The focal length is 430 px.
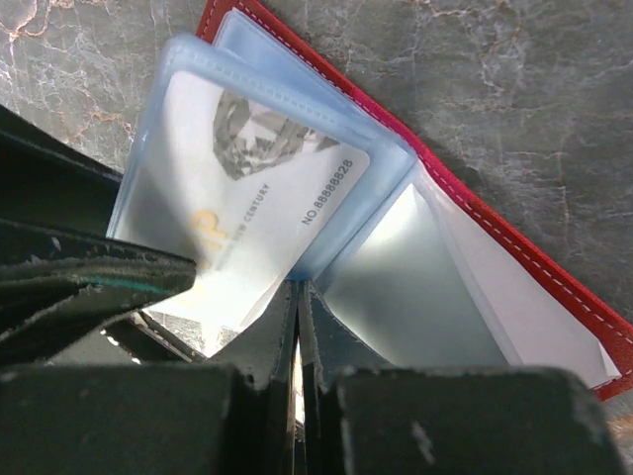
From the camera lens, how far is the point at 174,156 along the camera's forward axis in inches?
4.43

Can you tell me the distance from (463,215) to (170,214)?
0.270 ft

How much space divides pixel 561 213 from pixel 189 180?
0.315ft

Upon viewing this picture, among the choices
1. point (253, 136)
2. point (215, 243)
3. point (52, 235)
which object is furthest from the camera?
point (215, 243)

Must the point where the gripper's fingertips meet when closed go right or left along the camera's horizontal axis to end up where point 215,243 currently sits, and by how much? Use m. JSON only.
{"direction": "left", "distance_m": 0.025}

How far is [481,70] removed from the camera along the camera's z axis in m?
0.105

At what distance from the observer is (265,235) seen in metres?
0.129

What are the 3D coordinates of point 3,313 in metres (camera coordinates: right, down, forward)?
(-0.068, 0.016, 0.090)

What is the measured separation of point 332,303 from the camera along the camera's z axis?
143 mm

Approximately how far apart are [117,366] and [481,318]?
0.107 m

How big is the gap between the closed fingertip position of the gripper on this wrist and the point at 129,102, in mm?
105

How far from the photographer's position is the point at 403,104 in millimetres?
117

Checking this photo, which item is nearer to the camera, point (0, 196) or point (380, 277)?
point (0, 196)

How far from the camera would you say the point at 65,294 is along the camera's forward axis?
9.8 cm

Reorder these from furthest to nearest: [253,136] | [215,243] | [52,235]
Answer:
[215,243], [253,136], [52,235]

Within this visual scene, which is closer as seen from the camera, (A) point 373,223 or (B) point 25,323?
(B) point 25,323

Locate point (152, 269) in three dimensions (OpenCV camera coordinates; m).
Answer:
(-0.044, 0.009, 0.113)

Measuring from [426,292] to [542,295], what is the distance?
1.17 inches

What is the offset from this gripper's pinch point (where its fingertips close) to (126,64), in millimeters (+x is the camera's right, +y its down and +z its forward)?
(-70, -86, 18)

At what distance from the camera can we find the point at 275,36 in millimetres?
126

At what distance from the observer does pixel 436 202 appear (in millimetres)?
116

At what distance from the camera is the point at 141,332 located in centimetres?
23.6

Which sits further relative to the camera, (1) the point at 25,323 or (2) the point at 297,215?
(2) the point at 297,215

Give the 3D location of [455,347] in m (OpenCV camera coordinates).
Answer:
(0.041, 0.032, 0.127)

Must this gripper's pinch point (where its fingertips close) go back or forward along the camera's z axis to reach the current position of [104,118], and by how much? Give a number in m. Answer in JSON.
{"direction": "forward", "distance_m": 0.034}

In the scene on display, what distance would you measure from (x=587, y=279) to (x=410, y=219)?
0.046 meters

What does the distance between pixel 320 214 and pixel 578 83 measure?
0.069 metres
